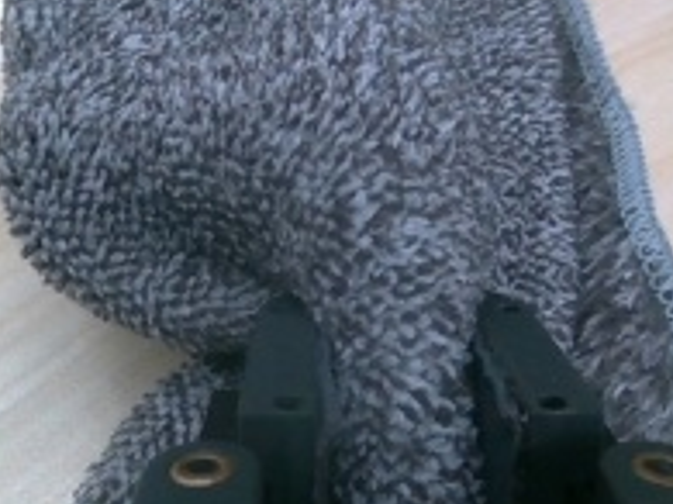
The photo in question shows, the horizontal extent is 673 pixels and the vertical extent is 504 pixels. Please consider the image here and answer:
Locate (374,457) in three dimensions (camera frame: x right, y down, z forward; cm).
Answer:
(0.4, 2.2, 7.9)

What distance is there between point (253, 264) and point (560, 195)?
0.04 meters

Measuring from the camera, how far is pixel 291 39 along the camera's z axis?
9.8 cm

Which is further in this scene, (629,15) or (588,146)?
(629,15)

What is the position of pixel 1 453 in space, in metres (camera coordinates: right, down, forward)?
(-0.061, 0.037, 0.131)

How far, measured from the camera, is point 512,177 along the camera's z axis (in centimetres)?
10.5

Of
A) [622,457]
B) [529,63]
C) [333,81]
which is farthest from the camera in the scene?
[529,63]

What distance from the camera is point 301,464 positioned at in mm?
71

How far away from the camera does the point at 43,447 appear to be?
0.13 meters

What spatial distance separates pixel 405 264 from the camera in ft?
0.28

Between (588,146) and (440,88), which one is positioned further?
(588,146)

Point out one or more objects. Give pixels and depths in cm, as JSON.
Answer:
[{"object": "cloth", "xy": [326, 112], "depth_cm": 9.1}]

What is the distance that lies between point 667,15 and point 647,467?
16.5cm

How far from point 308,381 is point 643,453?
1.31 inches

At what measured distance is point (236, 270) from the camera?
0.09m

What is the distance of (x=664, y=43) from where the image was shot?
0.20 m

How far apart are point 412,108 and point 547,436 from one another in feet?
0.14

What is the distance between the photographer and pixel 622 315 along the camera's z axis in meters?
0.10
